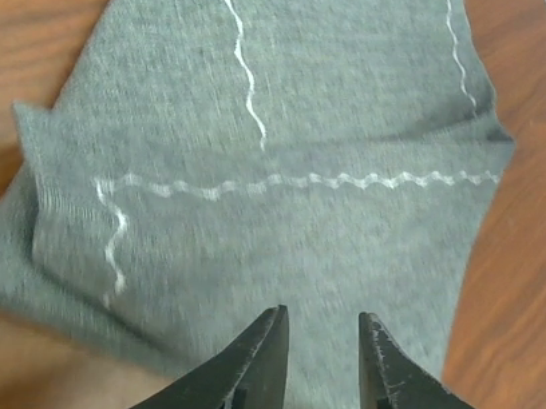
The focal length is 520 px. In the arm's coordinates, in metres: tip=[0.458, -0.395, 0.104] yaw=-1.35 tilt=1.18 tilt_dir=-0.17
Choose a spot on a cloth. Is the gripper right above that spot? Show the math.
Cloth: at (272, 132)
Going straight down, the gripper lands at: (194, 327)
Offset right in the image ~ 0.034 m
Offset up in the image ~ 0.090 m
Image right, in the arm's axes = (cos(yaw), sin(yaw)) = (cos(-1.35), sin(-1.35)) = (0.219, -0.976)
Image up, in the arm's axes = (-sin(yaw), cos(yaw)) = (0.976, 0.219)
Move = offset right * image right + offset up * image up = 0.034 * (0.219, -0.976) + 0.090 * (0.976, 0.219) = (0.095, -0.013) m
New position = tip + move = (0.458, -0.395) + (0.095, -0.013) = (0.553, -0.408) m
Distance to move = sqrt(0.095**2 + (-0.013)**2) = 0.096 m
Lined up (within 0.02 m)? 0.096 >= 0.02, so no
